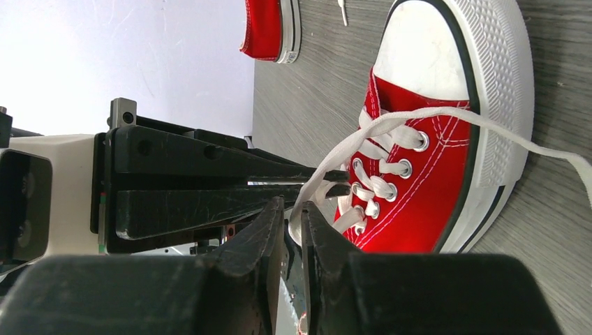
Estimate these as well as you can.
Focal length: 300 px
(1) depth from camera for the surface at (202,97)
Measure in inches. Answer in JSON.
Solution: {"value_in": 27.1}
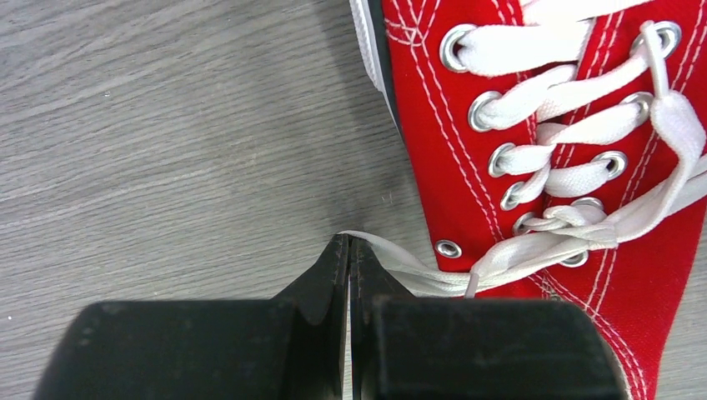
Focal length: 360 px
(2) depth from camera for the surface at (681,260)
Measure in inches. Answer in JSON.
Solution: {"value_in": 4.0}
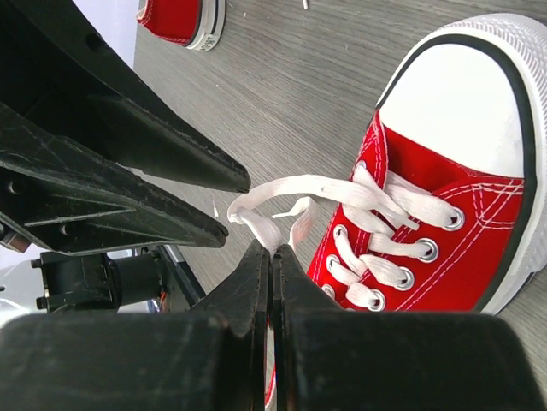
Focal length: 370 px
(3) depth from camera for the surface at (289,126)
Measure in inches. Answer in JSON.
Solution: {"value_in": 11.1}
